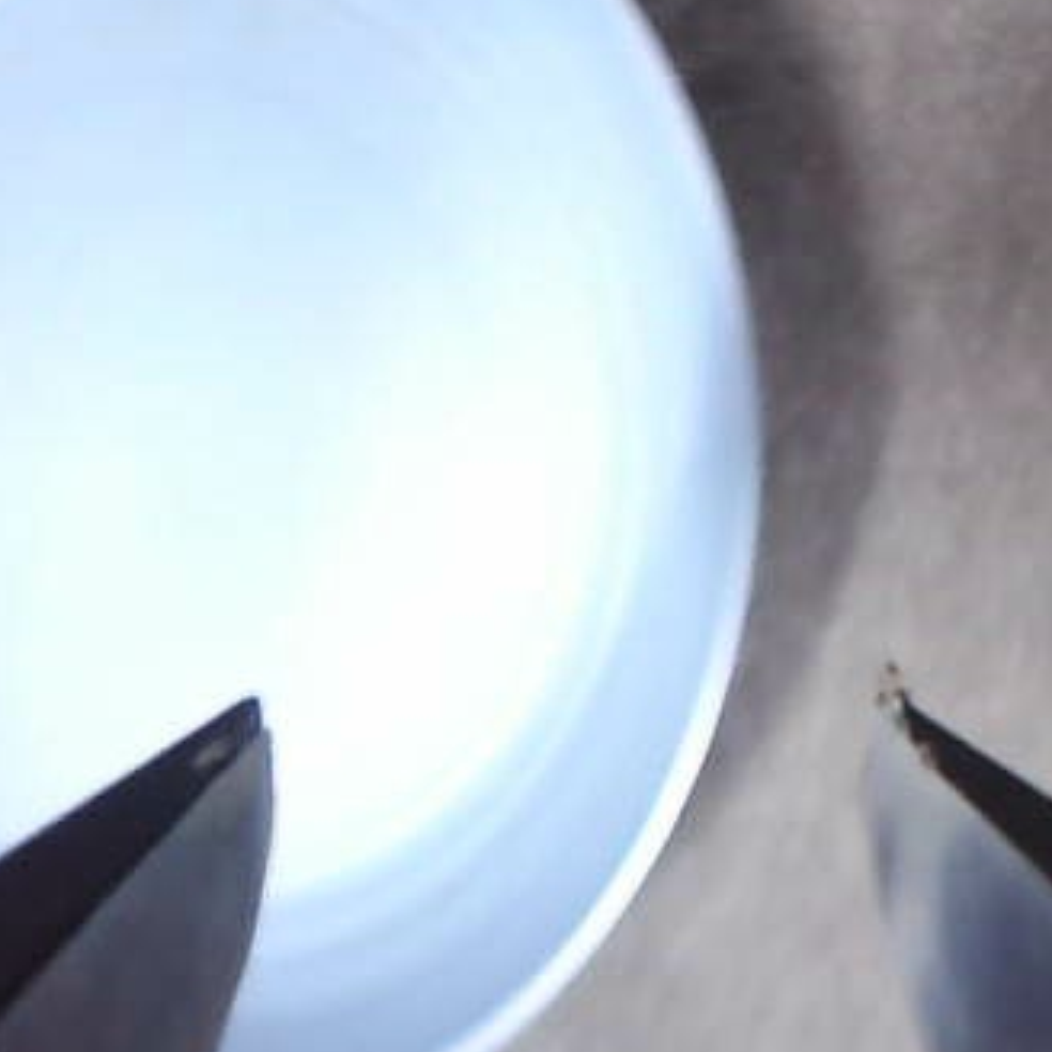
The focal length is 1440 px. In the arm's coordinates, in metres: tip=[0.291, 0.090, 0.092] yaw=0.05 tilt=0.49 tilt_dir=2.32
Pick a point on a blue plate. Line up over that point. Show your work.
Blue plate: at (129, 399)
Spot straight below the gripper: (722, 700)
Gap right in the picture ≈ -0.099 m
Gap up in the picture ≈ 0.037 m
Picture right, in the arm's axes = (cos(yaw), sin(yaw)) = (cos(0.05), sin(0.05)) = (0.999, 0.050)
Picture up, in the arm's axes = (-sin(yaw), cos(yaw)) = (-0.050, 0.999)
Move = gap right × picture right + gap up × picture up = -0.099 × (0.999, 0.050) + 0.037 × (-0.050, 0.999) = (-0.101, 0.032) m
New position = tip + move = (0.291, 0.090) + (-0.101, 0.032) = (0.190, 0.122) m
Length of the move = √((-0.101)² + 0.032²) = 0.106 m
Lined up to begin with (within 0.02 m)? 0.106 ≥ 0.02, so no
